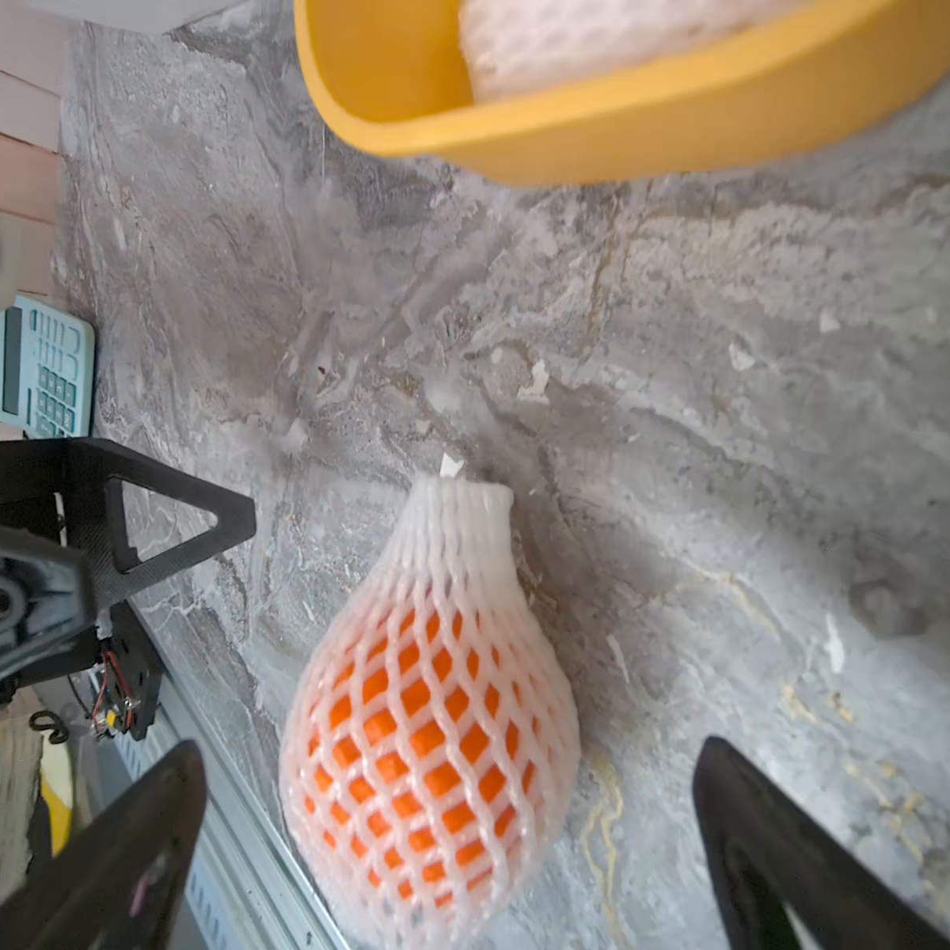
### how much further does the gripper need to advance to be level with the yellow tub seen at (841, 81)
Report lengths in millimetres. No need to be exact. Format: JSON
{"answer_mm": 50}

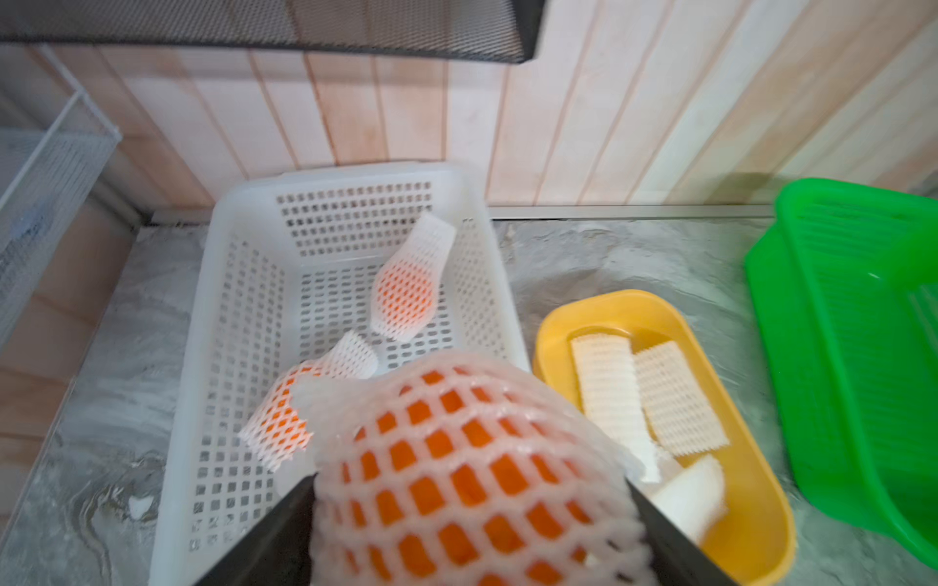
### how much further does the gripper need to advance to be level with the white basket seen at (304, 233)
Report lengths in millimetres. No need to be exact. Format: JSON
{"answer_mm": 301}

